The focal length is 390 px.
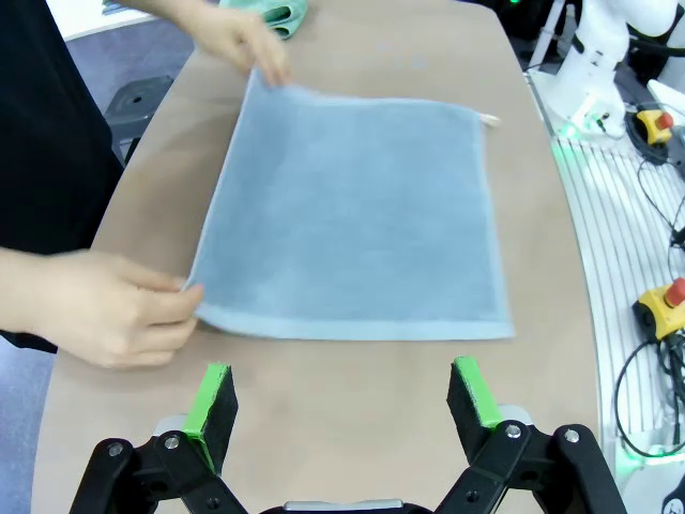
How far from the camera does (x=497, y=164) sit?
474 mm

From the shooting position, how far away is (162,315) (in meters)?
0.27

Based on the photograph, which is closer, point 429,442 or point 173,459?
point 173,459

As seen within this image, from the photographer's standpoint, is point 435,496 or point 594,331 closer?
point 435,496

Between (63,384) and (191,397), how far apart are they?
0.527 feet

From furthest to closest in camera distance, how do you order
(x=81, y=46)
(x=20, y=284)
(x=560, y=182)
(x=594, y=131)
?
(x=81, y=46)
(x=594, y=131)
(x=560, y=182)
(x=20, y=284)

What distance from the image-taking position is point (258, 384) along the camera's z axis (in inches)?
13.61

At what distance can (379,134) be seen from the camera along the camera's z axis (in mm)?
492

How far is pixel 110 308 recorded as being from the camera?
24.6 centimetres

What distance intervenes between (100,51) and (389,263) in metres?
2.94

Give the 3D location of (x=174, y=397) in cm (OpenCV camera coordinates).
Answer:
(-15.9, 12.9, 33.6)

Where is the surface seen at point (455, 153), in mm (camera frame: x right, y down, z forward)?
(150, -144, 479)

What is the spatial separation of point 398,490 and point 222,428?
25.4cm

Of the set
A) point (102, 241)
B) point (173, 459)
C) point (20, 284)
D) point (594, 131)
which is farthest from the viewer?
point (594, 131)

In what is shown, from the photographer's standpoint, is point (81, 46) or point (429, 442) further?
point (81, 46)

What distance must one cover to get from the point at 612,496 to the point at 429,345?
305mm

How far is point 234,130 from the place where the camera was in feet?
1.64

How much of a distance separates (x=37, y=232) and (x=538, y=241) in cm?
59.8

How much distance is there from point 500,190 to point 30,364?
171.8 centimetres

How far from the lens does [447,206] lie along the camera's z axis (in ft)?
1.44

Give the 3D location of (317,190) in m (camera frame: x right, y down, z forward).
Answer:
(-0.027, -0.086, 0.448)

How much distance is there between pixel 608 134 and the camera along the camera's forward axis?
66.5 cm

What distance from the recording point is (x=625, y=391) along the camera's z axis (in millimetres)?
461
